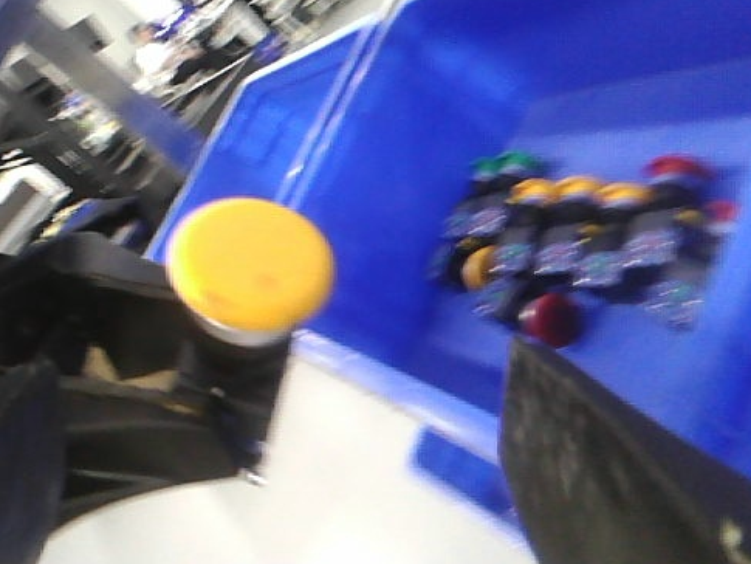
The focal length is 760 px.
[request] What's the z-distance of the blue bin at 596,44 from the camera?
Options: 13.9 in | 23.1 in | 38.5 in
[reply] 23.1 in
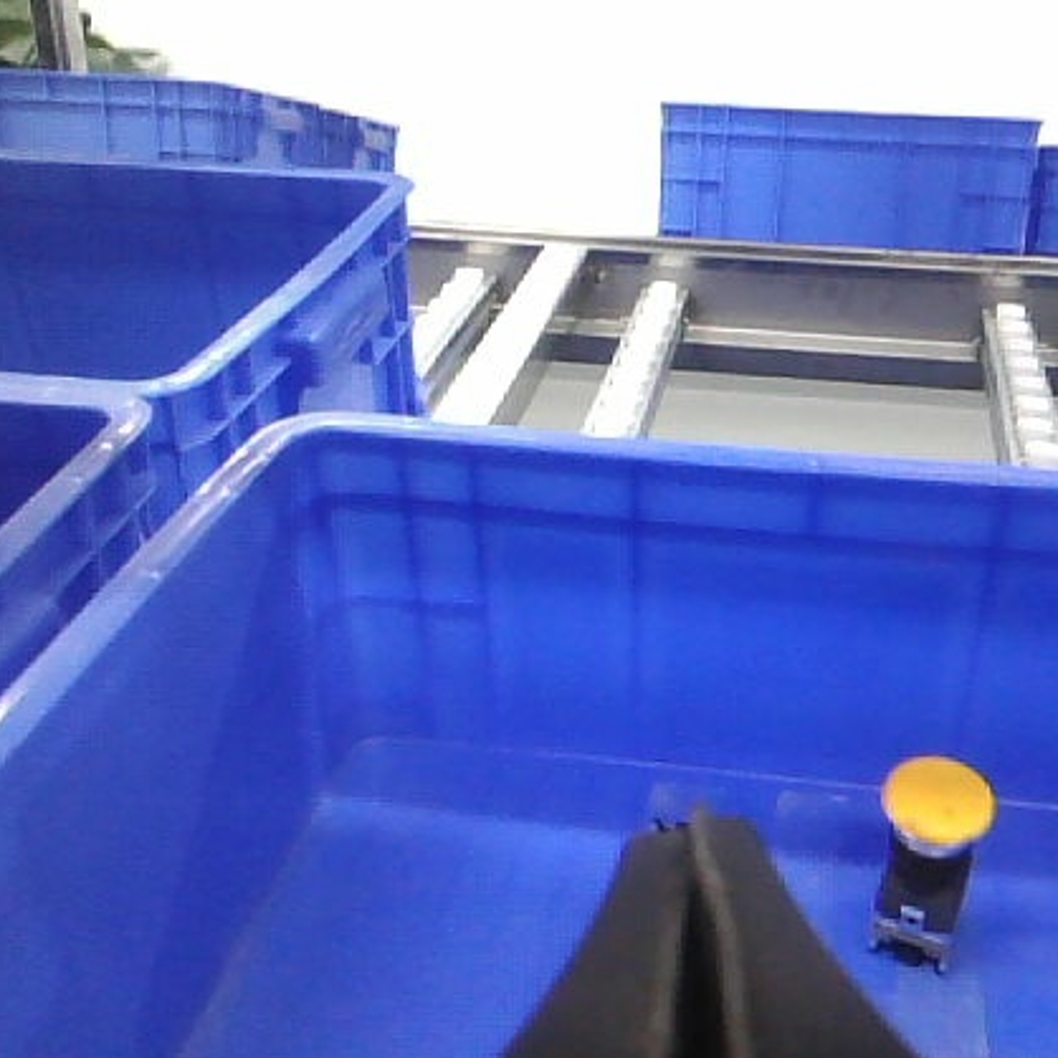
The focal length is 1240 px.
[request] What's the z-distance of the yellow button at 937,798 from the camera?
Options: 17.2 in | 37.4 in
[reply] 17.2 in
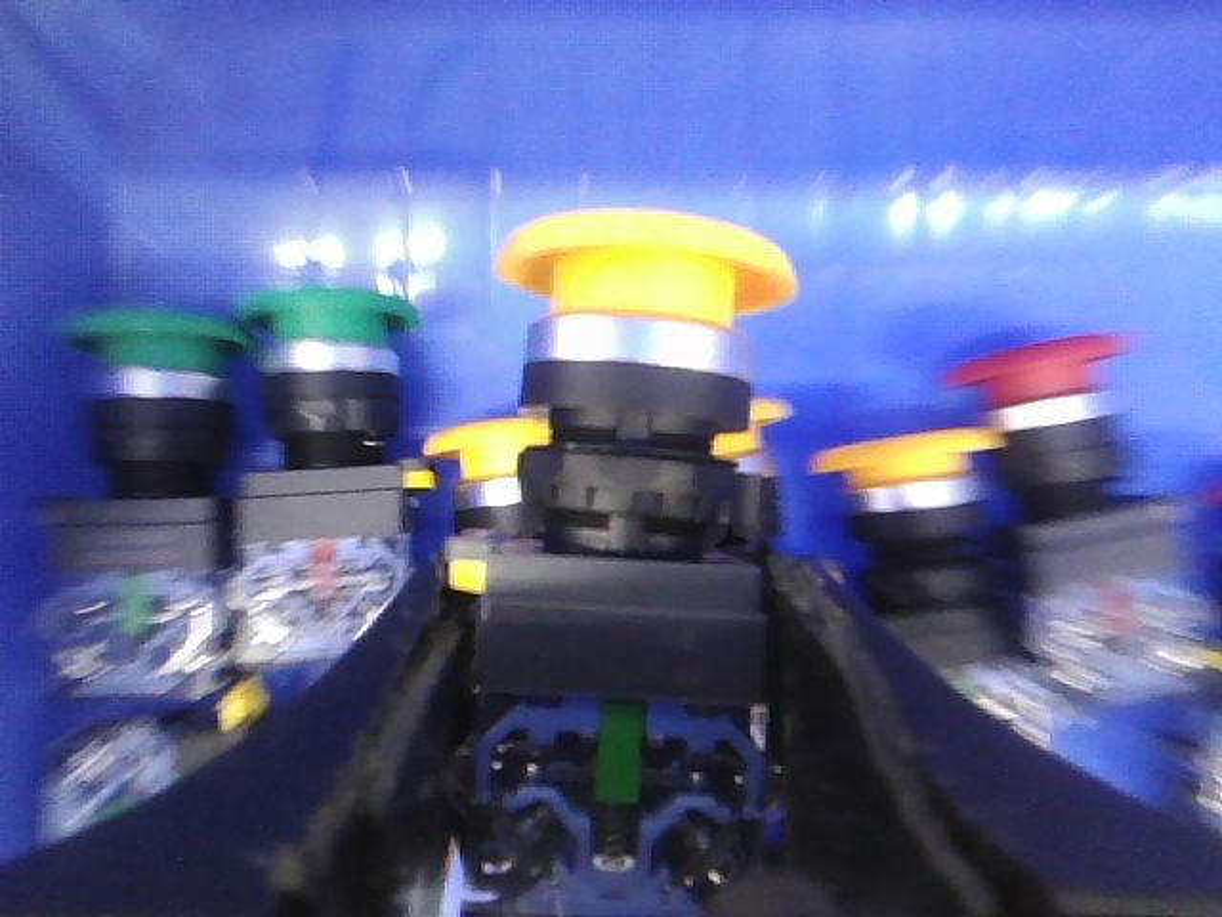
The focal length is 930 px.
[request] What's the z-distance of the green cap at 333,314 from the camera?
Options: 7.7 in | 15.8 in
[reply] 7.7 in
